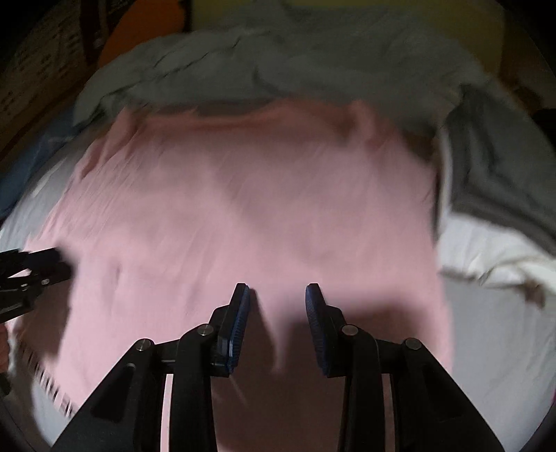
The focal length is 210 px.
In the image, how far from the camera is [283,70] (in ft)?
0.999

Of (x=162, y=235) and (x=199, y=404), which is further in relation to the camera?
(x=162, y=235)

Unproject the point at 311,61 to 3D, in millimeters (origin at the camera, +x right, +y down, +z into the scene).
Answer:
(60, -315, 289)

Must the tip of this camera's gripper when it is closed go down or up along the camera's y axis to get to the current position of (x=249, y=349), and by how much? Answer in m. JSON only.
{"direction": "down", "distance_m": 0.034}

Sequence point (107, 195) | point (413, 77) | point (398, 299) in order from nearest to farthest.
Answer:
point (398, 299), point (107, 195), point (413, 77)

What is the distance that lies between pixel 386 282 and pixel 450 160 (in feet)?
0.423

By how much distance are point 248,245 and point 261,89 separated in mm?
334

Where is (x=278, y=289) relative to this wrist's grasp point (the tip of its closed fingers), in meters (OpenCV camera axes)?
(-0.001, 0.000, 0.008)

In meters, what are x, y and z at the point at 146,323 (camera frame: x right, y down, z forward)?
(-0.094, 0.063, 0.122)

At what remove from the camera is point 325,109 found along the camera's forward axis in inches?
10.33

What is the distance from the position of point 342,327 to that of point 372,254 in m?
0.084

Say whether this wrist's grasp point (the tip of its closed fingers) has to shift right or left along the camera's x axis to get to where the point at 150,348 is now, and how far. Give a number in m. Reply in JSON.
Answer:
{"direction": "left", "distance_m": 0.052}

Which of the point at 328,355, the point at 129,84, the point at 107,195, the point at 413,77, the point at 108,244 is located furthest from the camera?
the point at 129,84

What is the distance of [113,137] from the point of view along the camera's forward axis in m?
0.275

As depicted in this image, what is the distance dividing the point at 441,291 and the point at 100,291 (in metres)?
0.287

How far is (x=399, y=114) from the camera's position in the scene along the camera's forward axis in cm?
25.9

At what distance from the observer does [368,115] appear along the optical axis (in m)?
0.231

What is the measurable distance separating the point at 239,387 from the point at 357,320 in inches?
3.38

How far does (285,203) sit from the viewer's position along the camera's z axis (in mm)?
178

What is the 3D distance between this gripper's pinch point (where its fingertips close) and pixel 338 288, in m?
0.040

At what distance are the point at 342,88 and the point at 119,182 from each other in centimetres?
36.4

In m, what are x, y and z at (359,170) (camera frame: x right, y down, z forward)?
(0.078, -0.061, 0.188)

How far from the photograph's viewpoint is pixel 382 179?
193mm

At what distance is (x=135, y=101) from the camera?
15.78 inches

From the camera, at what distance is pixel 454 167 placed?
12.9cm

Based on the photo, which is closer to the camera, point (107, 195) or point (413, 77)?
point (107, 195)

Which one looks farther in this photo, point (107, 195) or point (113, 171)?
point (113, 171)
